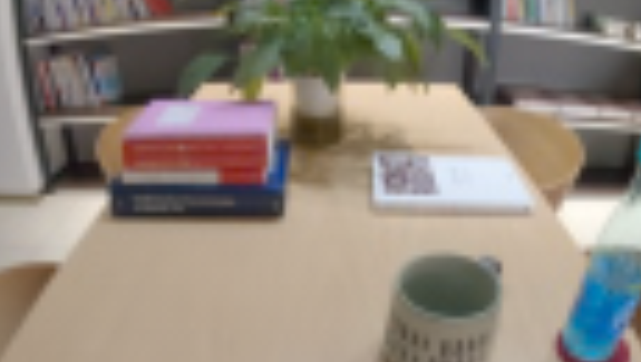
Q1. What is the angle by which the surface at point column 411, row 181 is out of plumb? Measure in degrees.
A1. 88 degrees

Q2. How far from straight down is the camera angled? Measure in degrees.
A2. 63 degrees

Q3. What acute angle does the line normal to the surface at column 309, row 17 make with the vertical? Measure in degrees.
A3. 25 degrees

